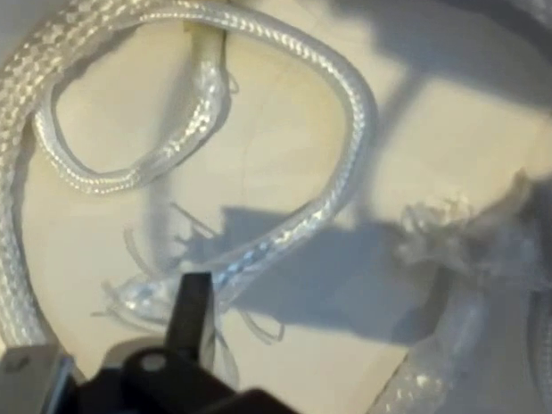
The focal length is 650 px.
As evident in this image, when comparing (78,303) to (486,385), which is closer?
(486,385)

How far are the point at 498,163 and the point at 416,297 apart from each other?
1.71 inches

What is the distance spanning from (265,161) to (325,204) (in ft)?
0.07

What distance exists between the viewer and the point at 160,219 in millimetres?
204

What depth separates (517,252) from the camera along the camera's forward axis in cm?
16.9

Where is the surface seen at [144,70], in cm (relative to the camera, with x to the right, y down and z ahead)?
(-3.9, -4.1, 19.5)

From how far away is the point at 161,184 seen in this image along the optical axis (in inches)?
7.94

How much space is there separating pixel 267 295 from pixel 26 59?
0.10 meters

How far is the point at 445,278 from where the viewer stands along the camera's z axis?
181mm

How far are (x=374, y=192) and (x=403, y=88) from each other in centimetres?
2.9

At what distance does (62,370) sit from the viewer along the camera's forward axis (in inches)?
4.32

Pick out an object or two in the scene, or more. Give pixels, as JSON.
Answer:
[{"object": "thin cord", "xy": [359, 128]}]

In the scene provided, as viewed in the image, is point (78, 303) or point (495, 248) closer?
point (495, 248)

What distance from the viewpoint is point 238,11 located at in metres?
0.18

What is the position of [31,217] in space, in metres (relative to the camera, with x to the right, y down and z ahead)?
(-0.082, 0.004, 0.221)

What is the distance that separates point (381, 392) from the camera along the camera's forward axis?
0.19 metres

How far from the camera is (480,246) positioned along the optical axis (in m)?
0.17
